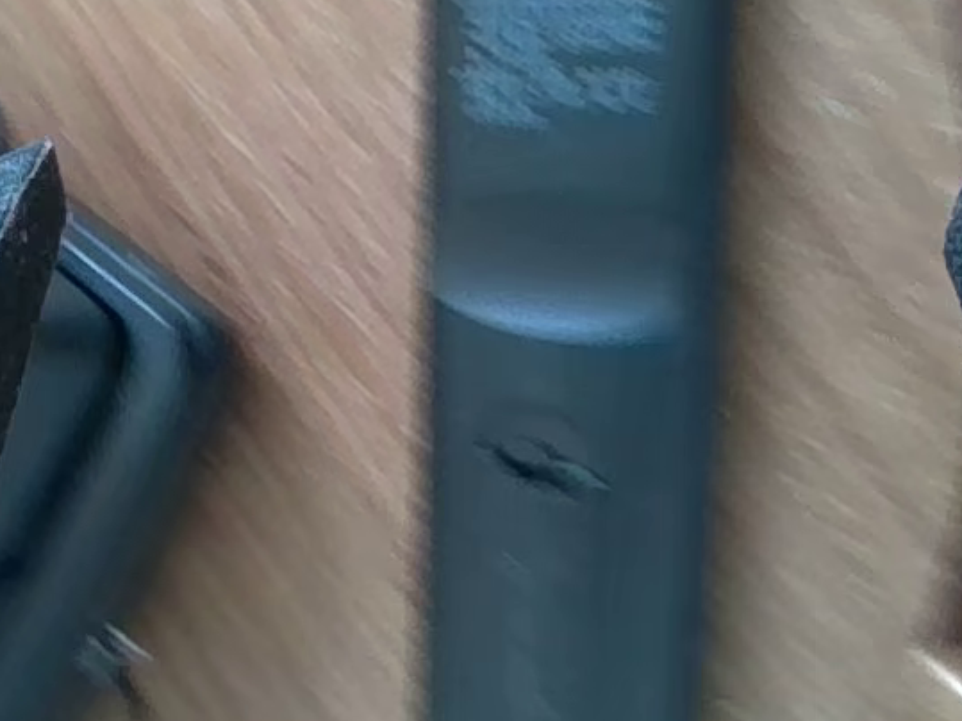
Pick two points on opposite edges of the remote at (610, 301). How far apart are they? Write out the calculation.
Physical size ~ 4.6 cm
Edge pixels: (428, 301), (717, 302)
Apparent size = sqrt((717 - 428)**2 + (302 - 301)**2) = 289 px
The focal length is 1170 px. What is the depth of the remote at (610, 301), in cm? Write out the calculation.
Depth = focal length * physical size / apparent size = 1170 * 4.6 / 289 = 18.6 cm
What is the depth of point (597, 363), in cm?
17.9
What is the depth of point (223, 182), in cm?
24.2
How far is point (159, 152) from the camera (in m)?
0.249
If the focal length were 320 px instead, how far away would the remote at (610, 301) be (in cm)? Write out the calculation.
Depth = focal length * physical size / apparent size = 320 * 4.6 / 289 = 5.1 cm
